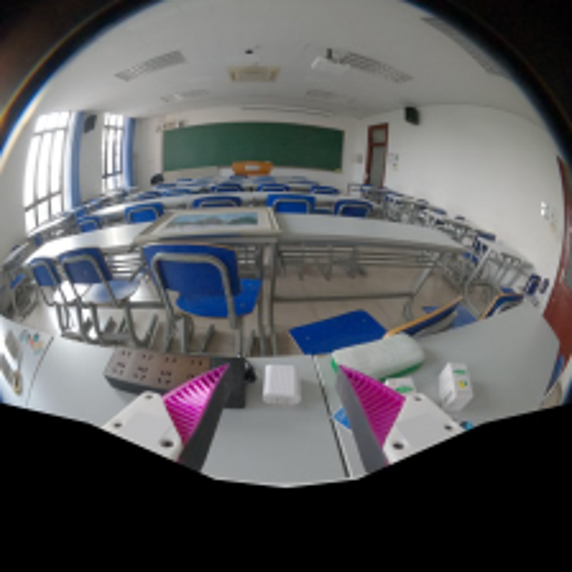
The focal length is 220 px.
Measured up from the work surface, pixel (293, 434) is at 0.0 inches.
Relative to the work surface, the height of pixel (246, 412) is 0.0 inches.
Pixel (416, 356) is 1.3 inches above the work surface.
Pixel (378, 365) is 1.4 inches above the work surface.
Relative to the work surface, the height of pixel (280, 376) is 1.1 inches.
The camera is 11.0 inches above the work surface.
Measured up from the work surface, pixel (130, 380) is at 1.3 inches.
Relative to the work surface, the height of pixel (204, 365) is 1.2 inches.
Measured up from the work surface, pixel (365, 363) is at 1.4 inches.
